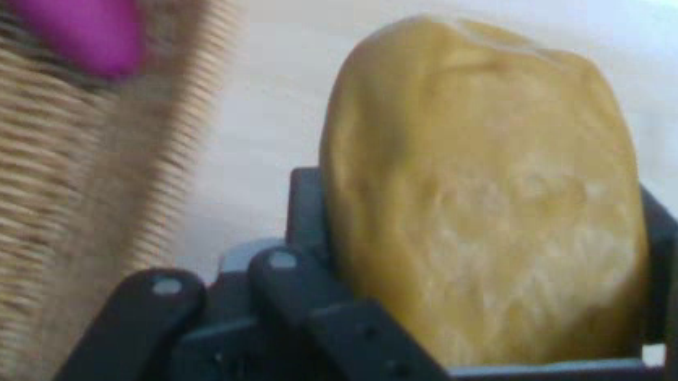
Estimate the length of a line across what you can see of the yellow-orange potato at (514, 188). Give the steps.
Actual size: about 4.7 cm
Edges: (324, 196), (637, 184)
Apparent size = sqrt((637 - 324)^2 + (196 - 184)^2) = 313 px
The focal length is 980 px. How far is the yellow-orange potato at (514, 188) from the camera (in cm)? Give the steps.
Depth = focal length * actual size / apparent size = 980 * 4.7 / 313 = 14.7 cm
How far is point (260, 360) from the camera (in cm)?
13.5
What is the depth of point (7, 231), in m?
0.327
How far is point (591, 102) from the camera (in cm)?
15.6
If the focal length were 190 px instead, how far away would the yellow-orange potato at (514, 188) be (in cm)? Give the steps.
Depth = focal length * actual size / apparent size = 190 * 4.7 / 313 = 2.9 cm
